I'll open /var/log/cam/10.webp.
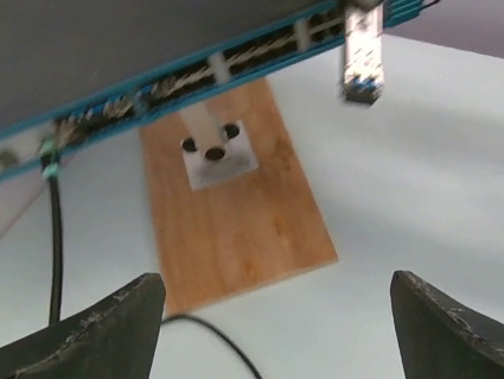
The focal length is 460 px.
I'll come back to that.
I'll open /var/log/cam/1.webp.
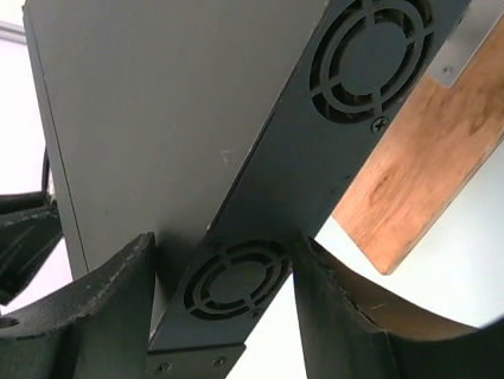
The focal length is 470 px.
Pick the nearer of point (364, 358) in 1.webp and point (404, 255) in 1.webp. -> point (364, 358) in 1.webp
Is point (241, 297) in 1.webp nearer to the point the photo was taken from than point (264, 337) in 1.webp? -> Yes.
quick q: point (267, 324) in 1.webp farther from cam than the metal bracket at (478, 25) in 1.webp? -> Yes.
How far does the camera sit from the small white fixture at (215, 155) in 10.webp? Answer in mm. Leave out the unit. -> 625
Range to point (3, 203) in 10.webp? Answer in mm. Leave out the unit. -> 692
